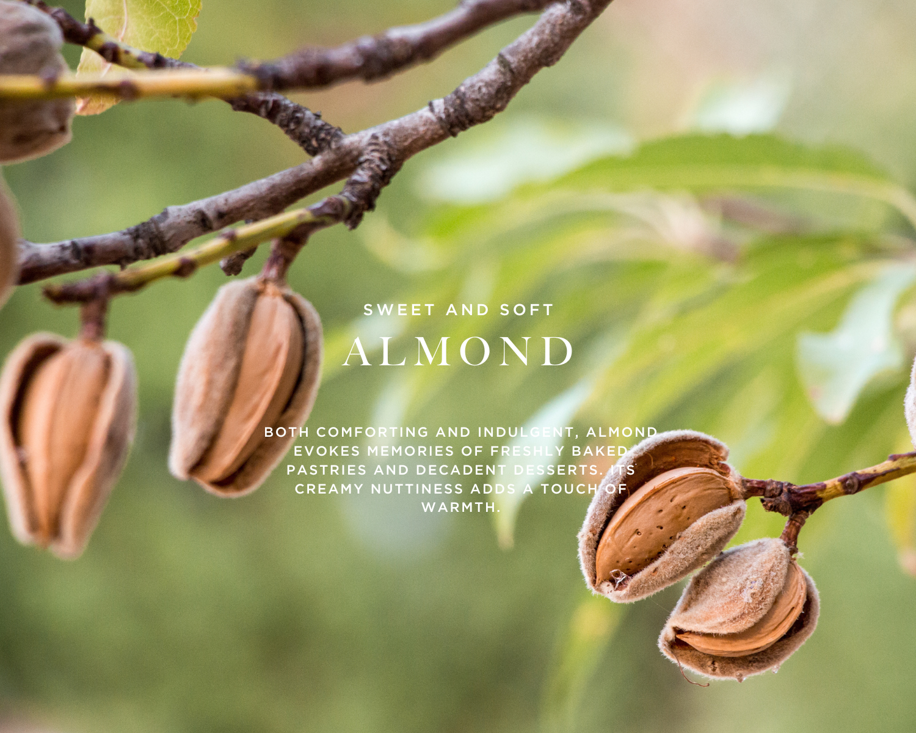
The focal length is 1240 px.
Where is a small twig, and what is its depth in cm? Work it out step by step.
Pixel: (203, 251)
Edge pixels: (49, 298), (352, 204)
Span in pixels = √((352 - 49)² + (298 - 204)²) = 317 px
Actual span ≈ 4.8 cm
Depth = focal length × actual span / span in pixels = 1240 × 4.8 / 317 = 18.8 cm
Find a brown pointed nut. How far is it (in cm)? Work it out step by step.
Pixel: (243, 386)
Edge pixels: (207, 490), (278, 285)
Span in pixels = √((278 - 207)² + (490 - 285)²) = 217 px
Actual span ≈ 3.8 cm
Depth = focal length × actual span / span in pixels = 1240 × 3.8 / 217 = 21.7 cm
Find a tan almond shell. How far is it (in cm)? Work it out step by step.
Pixel: (221, 380)
Edge pixels: (207, 490), (258, 281)
Span in pixels = √((258 - 207)² + (490 - 281)²) = 215 px
Actual span ≈ 3.8 cm
Depth = focal length × actual span / span in pixels = 1240 × 3.8 / 215 = 21.9 cm
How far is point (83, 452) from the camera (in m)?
0.197
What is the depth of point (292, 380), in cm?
21.7
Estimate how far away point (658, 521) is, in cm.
21.1
